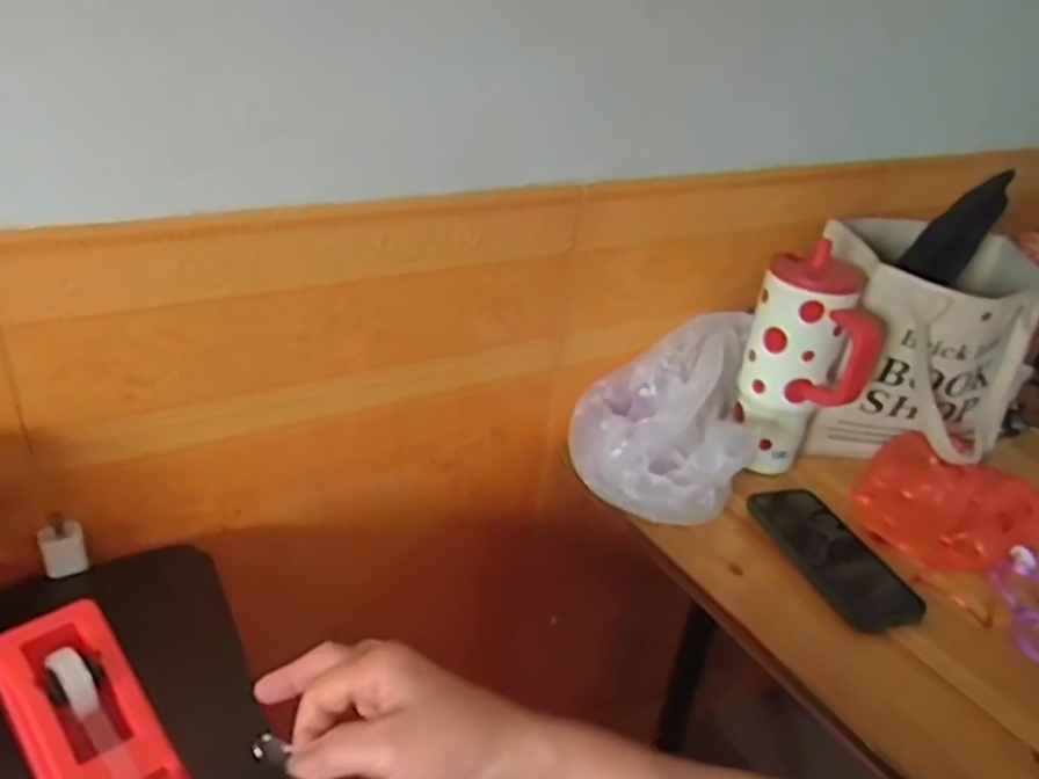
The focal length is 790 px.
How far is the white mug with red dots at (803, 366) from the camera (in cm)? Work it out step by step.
Opposite edges: (826, 238), (765, 474)
True span ≈ 23.4 cm
Span in pixels = √((826 − 765)² + (474 − 238)²) = 244 px
Distance from the camera = focal length × true span / span in pixels = 790 × 23.4 / 244 = 75.8 cm
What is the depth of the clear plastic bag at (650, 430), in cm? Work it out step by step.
Opposite edges: (696, 316), (694, 525)
True span ≈ 19.9 cm
Span in pixels = √((696 − 694)² + (525 − 316)²) = 209 px
Distance from the camera = focal length × true span / span in pixels = 790 × 19.9 / 209 = 75.2 cm
